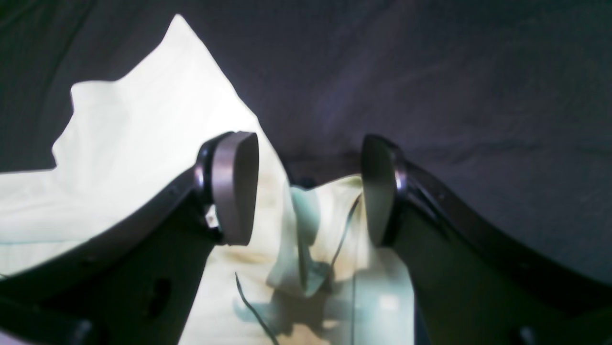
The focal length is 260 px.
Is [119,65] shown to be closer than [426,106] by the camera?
No

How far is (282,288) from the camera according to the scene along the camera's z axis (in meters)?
0.18

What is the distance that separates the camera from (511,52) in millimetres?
162

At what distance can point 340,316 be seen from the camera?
0.17 meters

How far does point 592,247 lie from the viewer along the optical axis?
149 mm

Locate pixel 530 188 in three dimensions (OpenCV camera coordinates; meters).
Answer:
(0.136, 0.009, 0.158)

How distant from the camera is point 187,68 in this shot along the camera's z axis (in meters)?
0.21

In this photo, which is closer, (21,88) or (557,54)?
(557,54)

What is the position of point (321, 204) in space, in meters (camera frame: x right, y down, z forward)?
(0.010, 0.021, 0.176)

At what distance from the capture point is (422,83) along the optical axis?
6.82 inches

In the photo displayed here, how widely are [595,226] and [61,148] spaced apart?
16.05 inches

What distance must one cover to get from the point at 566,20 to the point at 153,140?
30.0 centimetres

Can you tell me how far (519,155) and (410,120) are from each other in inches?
2.66

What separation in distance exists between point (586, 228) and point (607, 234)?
0.036 feet

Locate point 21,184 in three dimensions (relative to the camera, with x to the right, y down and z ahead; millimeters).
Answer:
(-278, 11, 251)

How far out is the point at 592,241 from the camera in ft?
0.49

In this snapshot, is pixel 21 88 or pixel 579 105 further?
pixel 21 88

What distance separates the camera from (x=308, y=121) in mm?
189

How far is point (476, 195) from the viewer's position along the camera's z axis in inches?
6.44

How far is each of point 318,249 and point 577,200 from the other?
0.518ft

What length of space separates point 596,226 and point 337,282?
156mm
